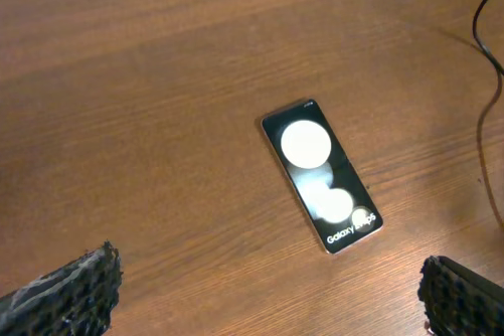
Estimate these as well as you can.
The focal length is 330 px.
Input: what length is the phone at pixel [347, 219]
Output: Approximately 16.3 cm.
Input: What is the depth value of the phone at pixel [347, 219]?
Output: Approximately 34.7 cm.
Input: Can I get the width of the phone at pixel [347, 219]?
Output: Approximately 6.9 cm.
